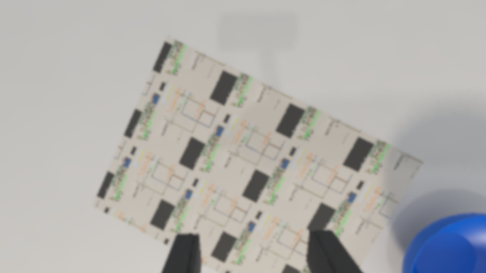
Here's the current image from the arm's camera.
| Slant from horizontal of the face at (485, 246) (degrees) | 34° |
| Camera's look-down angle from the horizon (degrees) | 89° |
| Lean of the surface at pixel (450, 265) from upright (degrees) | 90° |
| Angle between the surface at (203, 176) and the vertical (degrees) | 90° |
